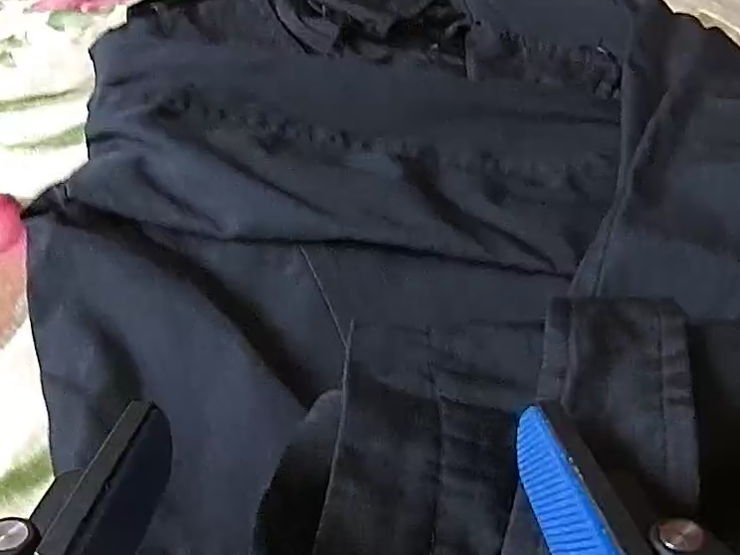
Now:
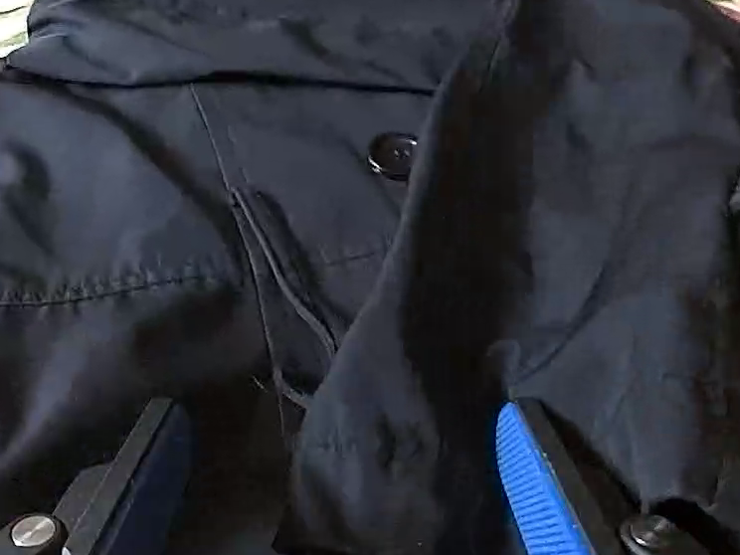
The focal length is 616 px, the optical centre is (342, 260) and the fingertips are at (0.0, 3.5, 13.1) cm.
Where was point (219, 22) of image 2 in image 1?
[319, 153]
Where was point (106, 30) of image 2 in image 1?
[189, 158]
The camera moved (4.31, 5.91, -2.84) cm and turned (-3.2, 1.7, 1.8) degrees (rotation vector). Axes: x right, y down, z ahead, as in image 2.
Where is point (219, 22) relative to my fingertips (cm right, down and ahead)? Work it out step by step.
In image 1: (319, 153)
Lens distortion: too large to triangulate
Estimated depth ≈ 29.4 cm
Right of the camera ≈ -6.3 cm
Down from the camera ≈ -12.2 cm
Offset = (right, down, depth) - fingertips = (-6.3, -12.2, 29.4) - (0.0, 3.5, 13.1) = (-6.3, -15.7, 16.3) cm
If I closed now, would that point be between the fingertips? no
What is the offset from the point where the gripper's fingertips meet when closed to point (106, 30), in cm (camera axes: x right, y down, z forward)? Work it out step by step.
In image 1: (189, 158)
Lens distortion: too large to triangulate
Estimated depth ≈ 27.3 cm
Right of the camera ≈ -11.6 cm
Down from the camera ≈ -11.4 cm
Offset = (right, down, depth) - fingertips = (-11.6, -11.4, 27.3) - (0.0, 3.5, 13.1) = (-11.6, -14.9, 14.2) cm
If I closed now, would that point be between the fingertips? no
